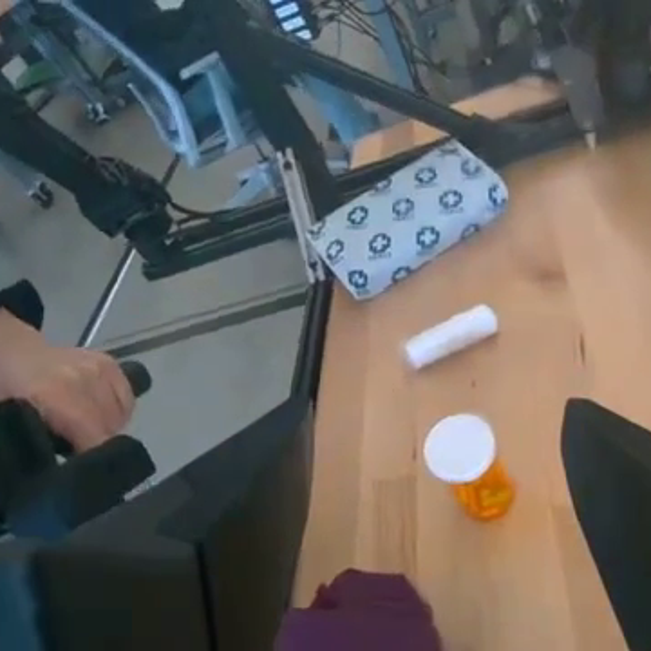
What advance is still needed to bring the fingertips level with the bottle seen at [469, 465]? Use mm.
200 mm
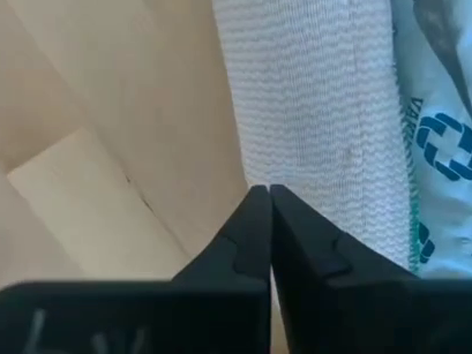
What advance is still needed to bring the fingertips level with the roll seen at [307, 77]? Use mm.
28 mm
